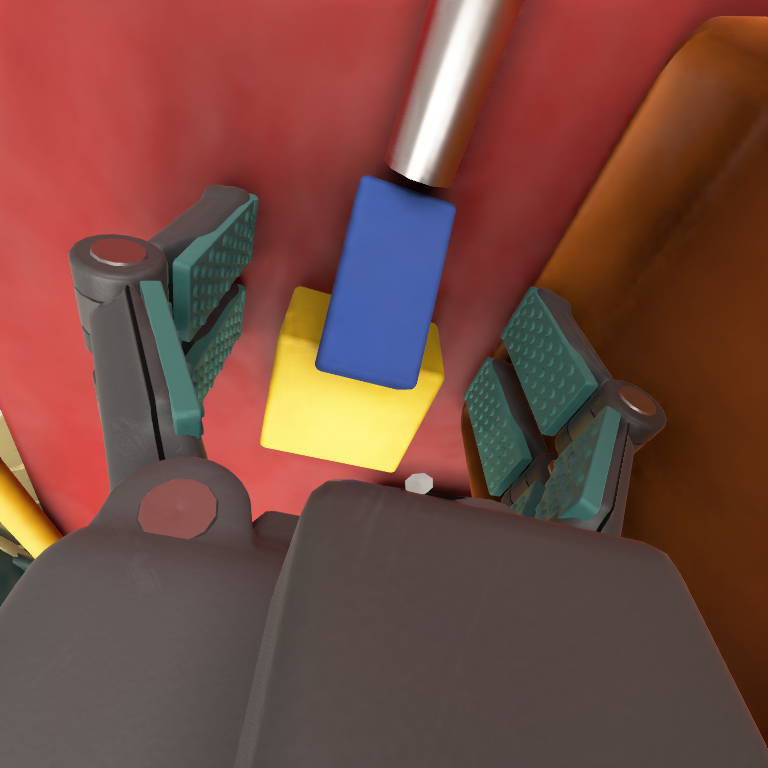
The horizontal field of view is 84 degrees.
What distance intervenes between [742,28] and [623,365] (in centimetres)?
8.2

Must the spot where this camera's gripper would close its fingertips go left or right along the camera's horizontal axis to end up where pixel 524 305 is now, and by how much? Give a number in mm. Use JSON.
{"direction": "right", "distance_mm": 47}

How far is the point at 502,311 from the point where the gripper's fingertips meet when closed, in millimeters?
44

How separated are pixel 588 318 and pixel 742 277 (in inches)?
1.72

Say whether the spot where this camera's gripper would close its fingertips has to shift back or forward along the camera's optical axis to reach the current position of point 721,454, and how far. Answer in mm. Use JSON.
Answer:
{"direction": "back", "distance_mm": 38}

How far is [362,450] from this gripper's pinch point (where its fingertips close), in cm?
4.3

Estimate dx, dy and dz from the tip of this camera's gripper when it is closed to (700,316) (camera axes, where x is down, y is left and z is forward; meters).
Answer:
(0.000, -0.085, -0.025)

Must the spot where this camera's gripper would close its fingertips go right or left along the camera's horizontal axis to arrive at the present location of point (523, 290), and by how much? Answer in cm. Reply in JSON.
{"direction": "right", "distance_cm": 4.8}

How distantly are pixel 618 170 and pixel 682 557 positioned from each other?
0.099 metres

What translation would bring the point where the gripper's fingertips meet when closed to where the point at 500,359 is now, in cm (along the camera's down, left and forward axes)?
(0.9, -4.4, 1.7)

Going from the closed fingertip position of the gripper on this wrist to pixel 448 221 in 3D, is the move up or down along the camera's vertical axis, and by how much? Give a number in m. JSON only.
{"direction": "up", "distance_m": 0.024}

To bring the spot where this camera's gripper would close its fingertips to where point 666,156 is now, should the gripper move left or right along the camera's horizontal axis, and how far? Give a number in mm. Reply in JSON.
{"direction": "right", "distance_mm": 75}

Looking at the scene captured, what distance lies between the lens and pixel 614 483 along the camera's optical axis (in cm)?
7.6

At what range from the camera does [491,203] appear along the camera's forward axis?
120 millimetres

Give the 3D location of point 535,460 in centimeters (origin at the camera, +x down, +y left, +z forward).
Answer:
(2.2, -4.3, 12.0)

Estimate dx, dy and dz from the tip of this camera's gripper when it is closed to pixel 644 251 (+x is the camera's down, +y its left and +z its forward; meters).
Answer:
(-0.021, -0.079, -0.009)

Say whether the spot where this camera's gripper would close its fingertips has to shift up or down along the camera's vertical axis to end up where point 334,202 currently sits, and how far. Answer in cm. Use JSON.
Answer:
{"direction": "up", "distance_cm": 3.4}

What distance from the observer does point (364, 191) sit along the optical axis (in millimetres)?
104

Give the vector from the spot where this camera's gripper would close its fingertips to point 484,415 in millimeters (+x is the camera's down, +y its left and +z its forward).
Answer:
(29, -37, 10)

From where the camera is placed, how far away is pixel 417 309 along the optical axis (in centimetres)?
10.6
